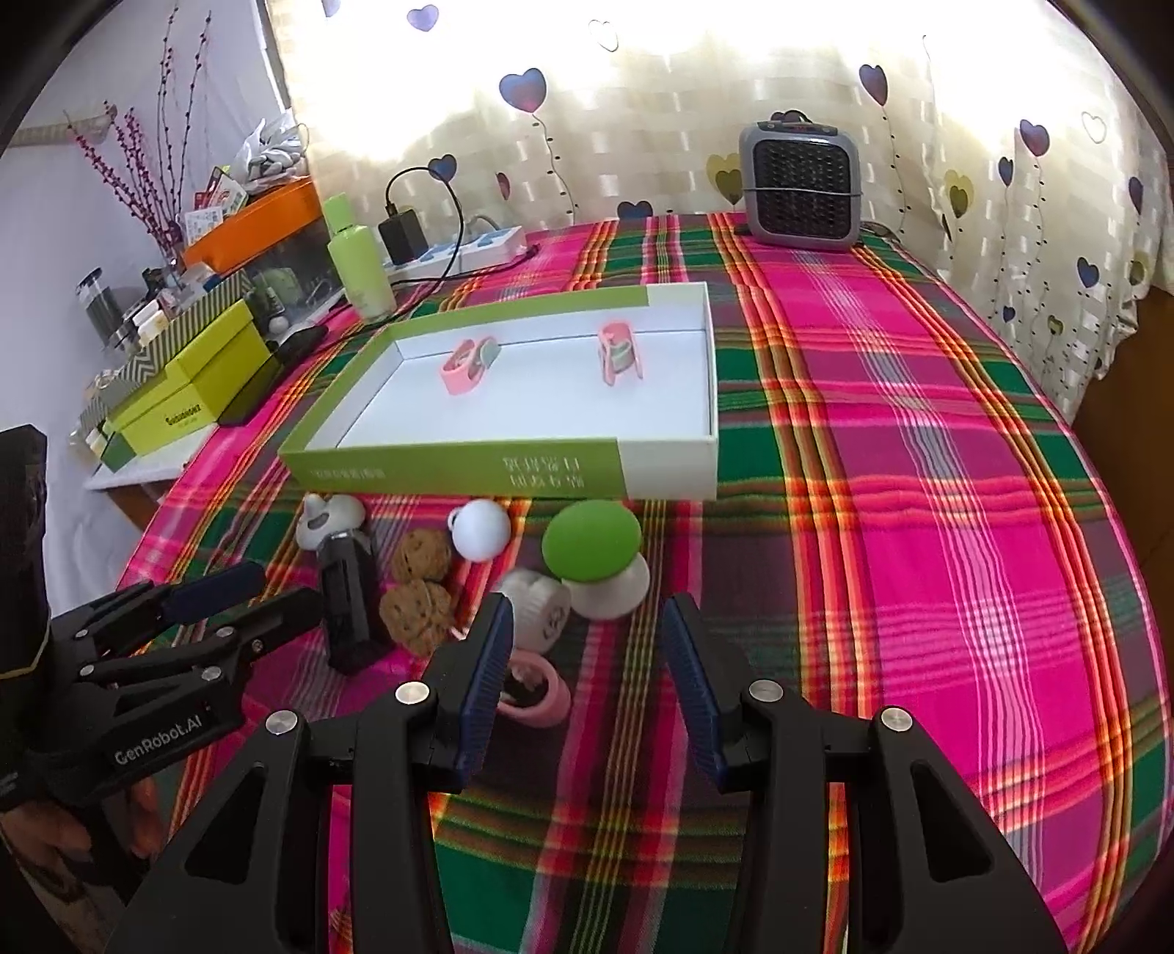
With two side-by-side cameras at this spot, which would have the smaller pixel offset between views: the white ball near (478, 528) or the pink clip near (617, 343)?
the pink clip
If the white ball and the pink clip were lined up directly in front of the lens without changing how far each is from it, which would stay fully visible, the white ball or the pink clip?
the white ball
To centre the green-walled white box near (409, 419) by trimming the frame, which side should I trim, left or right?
right
